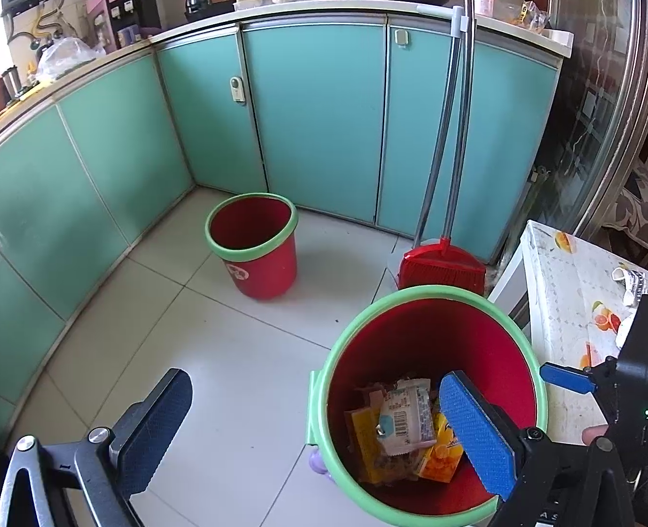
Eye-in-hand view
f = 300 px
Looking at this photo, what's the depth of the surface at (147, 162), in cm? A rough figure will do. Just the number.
98
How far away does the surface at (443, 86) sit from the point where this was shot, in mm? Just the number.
586
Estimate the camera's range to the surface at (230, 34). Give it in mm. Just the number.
654
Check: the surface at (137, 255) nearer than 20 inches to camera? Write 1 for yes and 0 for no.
0
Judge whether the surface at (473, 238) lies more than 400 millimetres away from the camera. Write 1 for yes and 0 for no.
1
